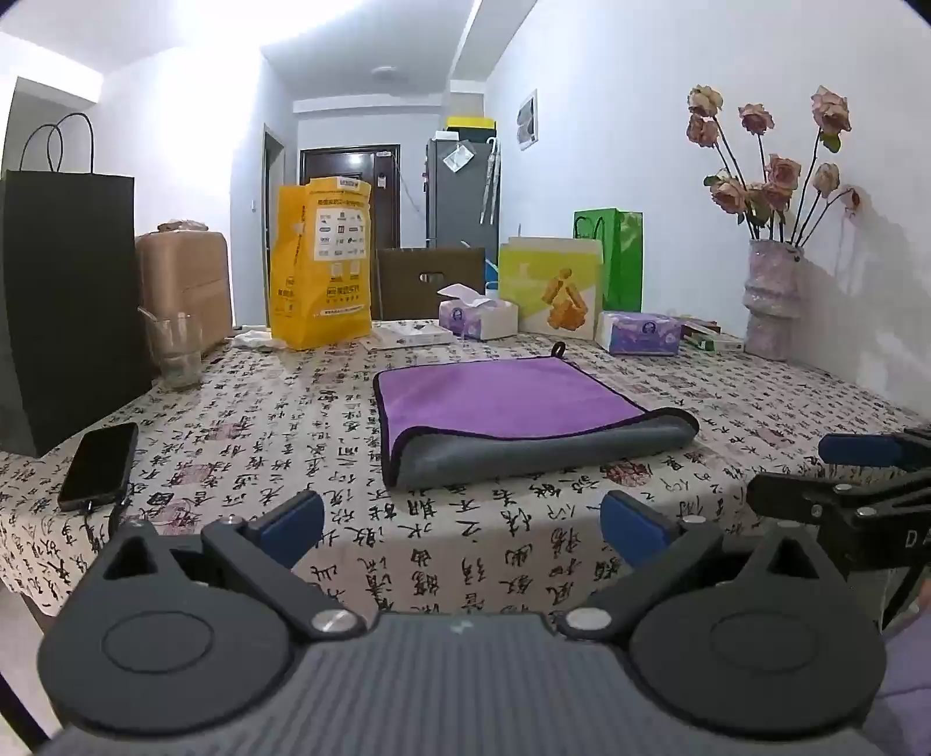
narrower than 4 centimeters, the tissue box at (622,332)?

no

what is distance of the black phone at (98,473) to the camera

28.4 centimeters

In this picture, how far from the camera is the grey underside at (434,460)?

32.6 centimeters

